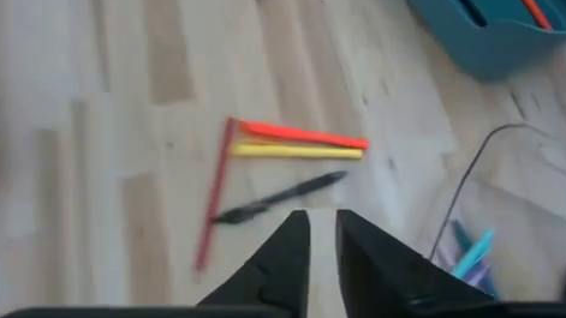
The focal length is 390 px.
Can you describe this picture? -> A blurry view of a wooden surface with several thin colored sticks or pens lying on it, a teal container at the top right, and dark gripper fingers at the bottom.
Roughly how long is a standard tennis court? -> About 23.8 metres (78 feet)
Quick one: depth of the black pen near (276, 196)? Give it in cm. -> approx. 39.3 cm
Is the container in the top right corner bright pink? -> No, it's teal
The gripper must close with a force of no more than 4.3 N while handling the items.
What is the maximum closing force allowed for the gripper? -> The gripper may close with at most 4.3 N of force.
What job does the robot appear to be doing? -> Probably picking up pens or sticks
